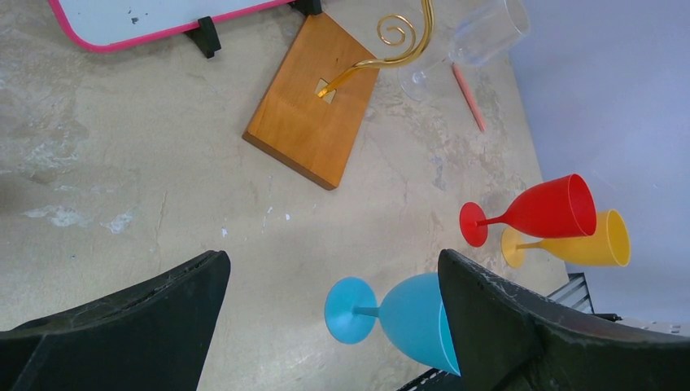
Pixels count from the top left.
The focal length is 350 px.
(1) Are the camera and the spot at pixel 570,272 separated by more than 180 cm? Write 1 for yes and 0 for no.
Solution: 0
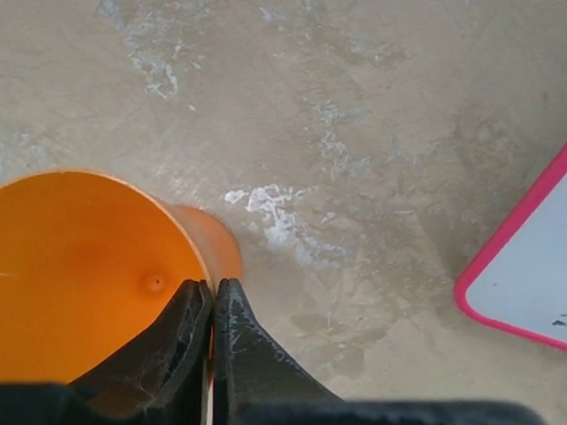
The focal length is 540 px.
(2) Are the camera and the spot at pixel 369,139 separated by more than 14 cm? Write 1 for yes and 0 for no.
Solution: 1
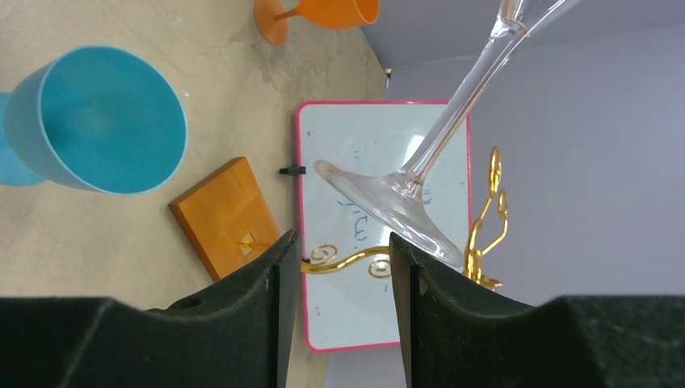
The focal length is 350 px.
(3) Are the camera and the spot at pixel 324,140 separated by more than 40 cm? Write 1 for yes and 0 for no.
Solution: 1
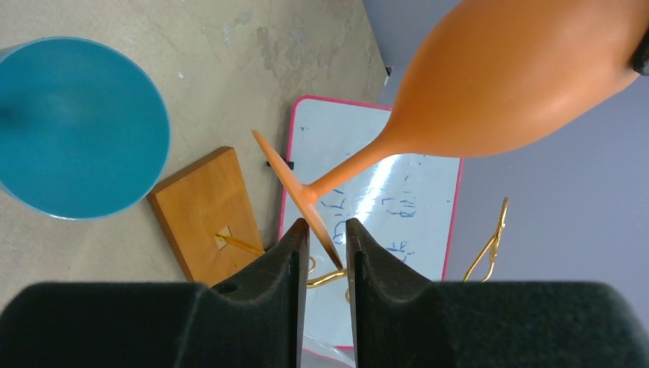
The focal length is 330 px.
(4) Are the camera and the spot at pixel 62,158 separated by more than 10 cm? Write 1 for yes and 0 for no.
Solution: 1
